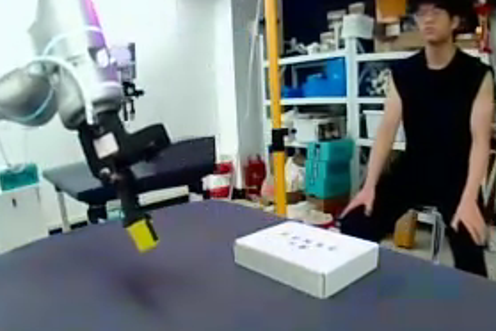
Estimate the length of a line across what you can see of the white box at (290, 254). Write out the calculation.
Real span ≈ 21.9 cm
Edges: (235, 241), (363, 273)
Apparent span = √((363 - 235)² + (273 - 241)²) = 132 px
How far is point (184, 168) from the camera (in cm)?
164.7
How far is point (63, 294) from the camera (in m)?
0.539
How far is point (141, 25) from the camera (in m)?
3.123
